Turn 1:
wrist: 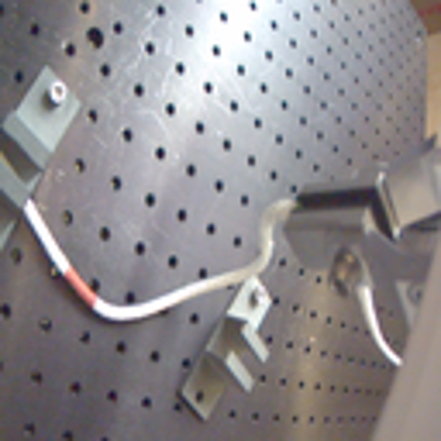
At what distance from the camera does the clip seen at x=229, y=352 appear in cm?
23.8 centimeters or so.
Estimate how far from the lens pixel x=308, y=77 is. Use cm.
The camera is 32.8 centimeters from pixel x=308, y=77.
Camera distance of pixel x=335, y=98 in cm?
Roughly 35.3 centimeters from the viewpoint.
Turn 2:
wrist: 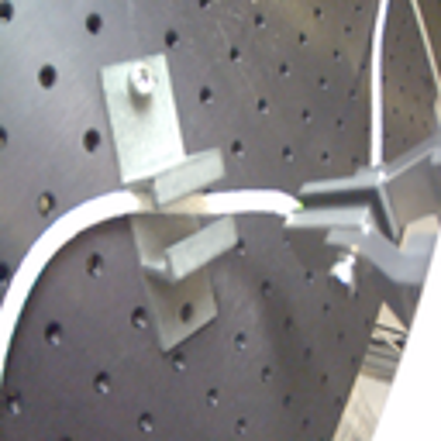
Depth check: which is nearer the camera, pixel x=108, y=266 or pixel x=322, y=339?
Closer: pixel x=108, y=266
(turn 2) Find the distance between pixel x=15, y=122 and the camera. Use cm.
The depth is 11.2 centimeters.
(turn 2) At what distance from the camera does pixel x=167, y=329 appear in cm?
Pixel x=167, y=329 sits about 14.7 centimeters away.
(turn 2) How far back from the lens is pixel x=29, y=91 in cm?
Around 11.5 centimeters.
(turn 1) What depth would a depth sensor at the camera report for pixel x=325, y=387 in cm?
About 34.1 centimeters from the camera.
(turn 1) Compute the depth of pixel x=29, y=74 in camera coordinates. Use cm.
Around 18.7 centimeters.
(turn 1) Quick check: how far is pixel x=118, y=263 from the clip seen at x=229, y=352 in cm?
approx 8.5 centimeters
